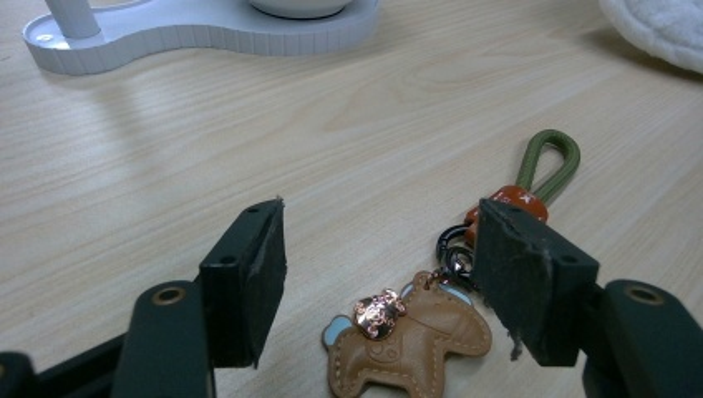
Prompt: From the tan leather horse-shaped keychain at (410, 344), how far is pixel (402, 352)?
Response: approximately 0.4 cm

Prompt: Which one is more distant from the lens: pixel (488, 27) or pixel (402, 352)?
Response: pixel (488, 27)

Prompt: Is pixel (382, 110) more than 10 cm from where the picture was taken? (Y/N)
Response: Y

Prompt: Okay, pixel (259, 277) versus the tan leather horse-shaped keychain at (410, 344): which one's closer to the camera?
Response: pixel (259, 277)

Prompt: Depth comparison between pixel (441, 55) and pixel (385, 174): which is farther?
Response: pixel (441, 55)

